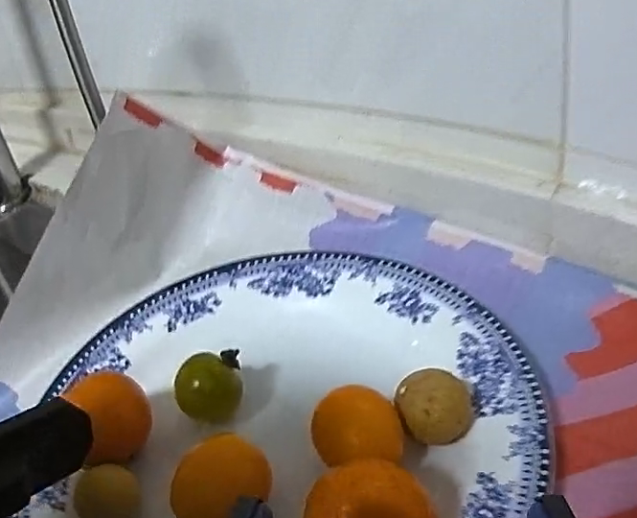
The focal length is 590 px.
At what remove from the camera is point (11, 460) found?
105 mm

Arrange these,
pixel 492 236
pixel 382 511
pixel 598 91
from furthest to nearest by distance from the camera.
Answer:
1. pixel 492 236
2. pixel 598 91
3. pixel 382 511

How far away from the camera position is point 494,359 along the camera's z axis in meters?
0.220

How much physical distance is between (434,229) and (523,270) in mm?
52

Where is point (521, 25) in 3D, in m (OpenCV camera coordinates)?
(0.081, -0.101, 0.227)

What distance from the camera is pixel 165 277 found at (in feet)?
1.121

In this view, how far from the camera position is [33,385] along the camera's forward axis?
0.308 m

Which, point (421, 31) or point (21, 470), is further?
point (421, 31)

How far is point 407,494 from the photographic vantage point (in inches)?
6.31

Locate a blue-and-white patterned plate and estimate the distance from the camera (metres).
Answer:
[490, 350], 0.224 metres

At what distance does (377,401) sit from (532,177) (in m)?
0.134

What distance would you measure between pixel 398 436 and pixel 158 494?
9.7cm

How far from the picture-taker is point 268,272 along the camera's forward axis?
0.294 metres

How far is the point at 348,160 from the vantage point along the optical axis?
32.0 cm

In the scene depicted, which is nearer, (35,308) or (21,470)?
(21,470)

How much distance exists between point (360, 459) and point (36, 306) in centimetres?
22.0

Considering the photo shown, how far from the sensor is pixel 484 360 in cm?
22.2

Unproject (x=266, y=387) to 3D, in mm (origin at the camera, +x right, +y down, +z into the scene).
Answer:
(-22, 53, 243)
